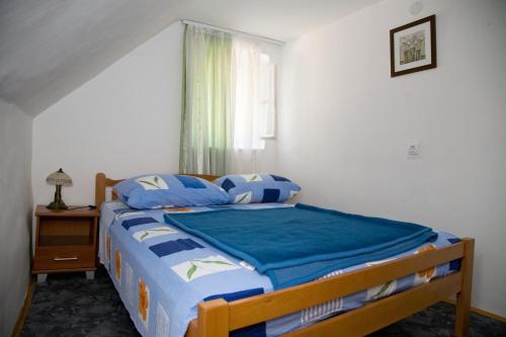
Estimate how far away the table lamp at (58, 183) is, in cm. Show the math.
Edges: (59, 167), (61, 210)
Real span ~ 31.6 cm
Apparent span = sqrt((61 - 59)**2 + (210 - 167)**2) = 43 px
Focal length ~ 340 px
Distance from the camera = focal length * real span / apparent span = 340 * 31.6 / 43 = 249.9 cm
